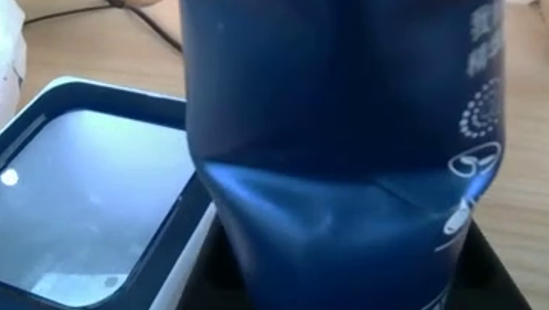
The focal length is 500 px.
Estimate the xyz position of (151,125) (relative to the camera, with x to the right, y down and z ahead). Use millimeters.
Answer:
(-42, -10, 174)

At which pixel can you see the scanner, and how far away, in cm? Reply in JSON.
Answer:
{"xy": [61, 243], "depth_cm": 14.5}

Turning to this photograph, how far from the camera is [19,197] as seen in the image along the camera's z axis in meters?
0.158

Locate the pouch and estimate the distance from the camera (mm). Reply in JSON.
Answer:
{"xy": [343, 113], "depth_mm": 53}

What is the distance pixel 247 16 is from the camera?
0.052 metres

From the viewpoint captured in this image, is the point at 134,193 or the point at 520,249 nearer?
the point at 134,193

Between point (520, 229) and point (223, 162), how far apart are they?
202mm

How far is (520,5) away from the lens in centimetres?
38.3

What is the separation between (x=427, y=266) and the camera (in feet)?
0.197

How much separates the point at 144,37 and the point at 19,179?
0.801 feet

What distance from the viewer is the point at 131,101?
185 mm

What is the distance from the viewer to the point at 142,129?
174mm

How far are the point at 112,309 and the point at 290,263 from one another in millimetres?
83

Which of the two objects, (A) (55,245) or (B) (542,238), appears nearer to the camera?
(A) (55,245)

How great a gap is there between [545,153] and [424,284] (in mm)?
232

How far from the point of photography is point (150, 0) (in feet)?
1.425

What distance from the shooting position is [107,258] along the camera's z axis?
13.9 cm

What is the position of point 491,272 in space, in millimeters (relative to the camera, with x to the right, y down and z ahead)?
(36, 19, 80)

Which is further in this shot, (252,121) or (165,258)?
(165,258)
